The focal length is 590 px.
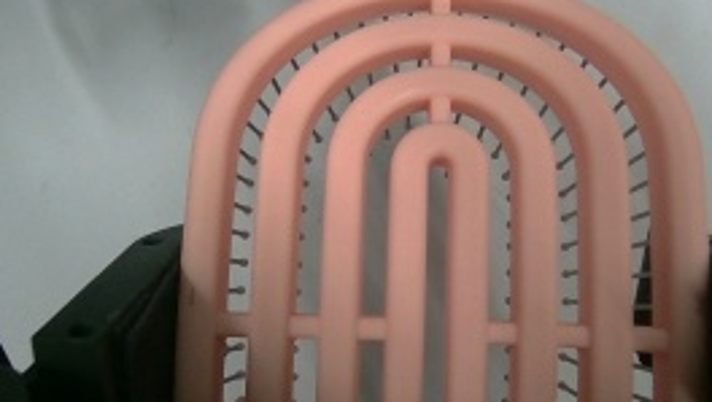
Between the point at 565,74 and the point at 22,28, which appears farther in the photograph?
the point at 22,28

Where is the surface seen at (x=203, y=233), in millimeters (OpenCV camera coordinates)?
(-21, 5, 83)

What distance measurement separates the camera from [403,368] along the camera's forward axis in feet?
0.241

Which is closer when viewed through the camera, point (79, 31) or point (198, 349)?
point (198, 349)

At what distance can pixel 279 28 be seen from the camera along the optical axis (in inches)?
3.36

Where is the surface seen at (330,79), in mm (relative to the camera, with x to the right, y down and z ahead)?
(-3, -17, 83)

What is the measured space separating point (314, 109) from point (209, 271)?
2.7 centimetres

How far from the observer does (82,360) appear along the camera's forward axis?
2.47 inches

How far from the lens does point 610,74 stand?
0.265ft

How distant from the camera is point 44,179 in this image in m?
0.155

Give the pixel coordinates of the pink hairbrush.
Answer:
(440, 311)

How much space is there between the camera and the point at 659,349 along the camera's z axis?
7.3cm

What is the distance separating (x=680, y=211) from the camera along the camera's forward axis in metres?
0.076

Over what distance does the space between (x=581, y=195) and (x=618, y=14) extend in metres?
0.092

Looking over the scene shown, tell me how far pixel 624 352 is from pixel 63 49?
0.495ft

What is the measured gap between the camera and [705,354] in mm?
73

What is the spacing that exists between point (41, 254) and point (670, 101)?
0.147 metres
